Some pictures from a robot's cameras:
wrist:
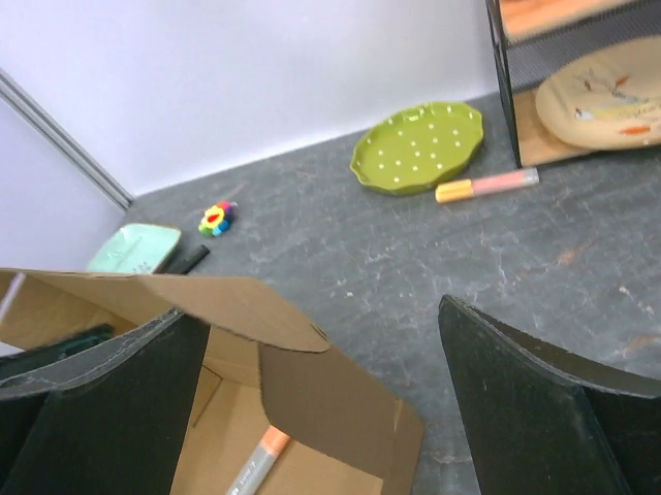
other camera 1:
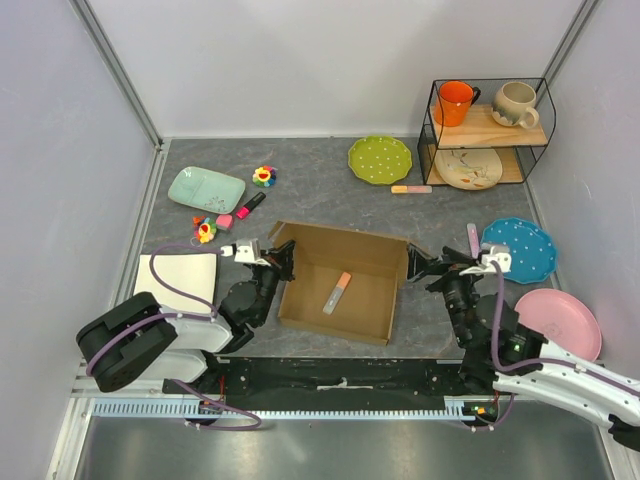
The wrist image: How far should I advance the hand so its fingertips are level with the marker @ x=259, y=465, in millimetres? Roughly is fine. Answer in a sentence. Looking down the gripper's axis, the fingertips are behind the marker @ x=259, y=465 by 6 mm.
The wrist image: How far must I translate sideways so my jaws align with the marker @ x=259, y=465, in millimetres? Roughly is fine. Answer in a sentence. Taken left-right from the claw, the marker @ x=259, y=465 is located 61 mm left.
